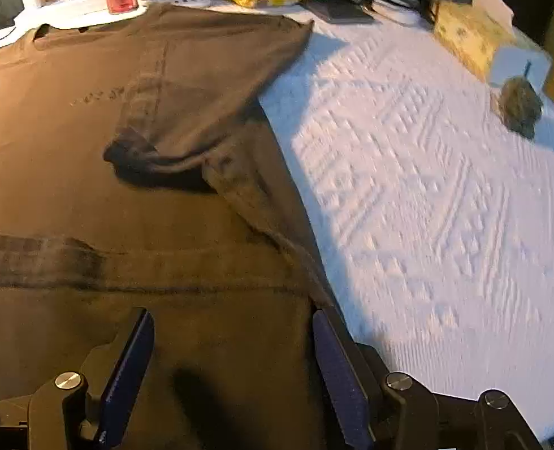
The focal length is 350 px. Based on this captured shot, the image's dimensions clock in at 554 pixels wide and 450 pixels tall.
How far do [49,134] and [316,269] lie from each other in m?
0.209

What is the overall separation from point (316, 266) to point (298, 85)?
164 millimetres

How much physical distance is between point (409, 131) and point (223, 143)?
12.9 centimetres

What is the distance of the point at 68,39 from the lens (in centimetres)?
31.4

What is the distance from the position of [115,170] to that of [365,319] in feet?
0.514

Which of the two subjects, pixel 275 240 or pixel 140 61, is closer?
pixel 275 240

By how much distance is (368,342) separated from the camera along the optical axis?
135 millimetres

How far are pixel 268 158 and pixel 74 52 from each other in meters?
0.279

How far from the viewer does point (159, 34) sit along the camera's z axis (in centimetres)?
31.1

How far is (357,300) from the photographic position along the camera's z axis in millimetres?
147

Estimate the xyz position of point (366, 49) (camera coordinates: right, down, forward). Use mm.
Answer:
(94, -172, 308)

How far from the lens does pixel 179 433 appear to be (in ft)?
0.346

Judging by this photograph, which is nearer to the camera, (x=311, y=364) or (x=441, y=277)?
(x=311, y=364)

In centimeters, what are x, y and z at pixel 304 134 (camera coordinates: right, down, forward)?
(1.8, -5.7, 21.6)

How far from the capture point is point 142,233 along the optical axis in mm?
159

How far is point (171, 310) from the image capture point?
0.135 meters

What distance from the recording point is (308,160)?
0.657ft

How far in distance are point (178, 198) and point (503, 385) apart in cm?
18.4

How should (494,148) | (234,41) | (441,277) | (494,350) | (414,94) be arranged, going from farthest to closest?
(234,41), (414,94), (494,148), (441,277), (494,350)

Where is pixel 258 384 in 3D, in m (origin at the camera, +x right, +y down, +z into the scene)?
(-0.005, 0.058, 0.118)

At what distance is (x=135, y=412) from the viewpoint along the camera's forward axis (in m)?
0.109

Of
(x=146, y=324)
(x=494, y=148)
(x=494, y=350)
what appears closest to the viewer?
(x=146, y=324)
